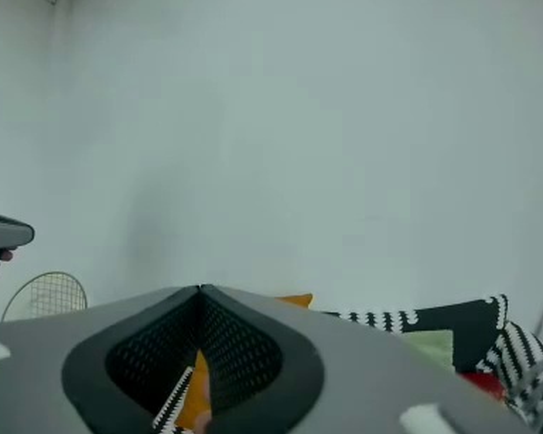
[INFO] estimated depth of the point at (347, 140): 86.1 cm
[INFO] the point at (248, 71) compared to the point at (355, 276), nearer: the point at (248, 71)
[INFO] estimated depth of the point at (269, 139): 89.7 cm
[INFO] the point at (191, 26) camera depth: 79.2 cm
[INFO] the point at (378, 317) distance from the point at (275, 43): 132.6 cm
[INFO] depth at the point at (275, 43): 79.5 cm
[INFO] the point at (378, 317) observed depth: 98.7 cm
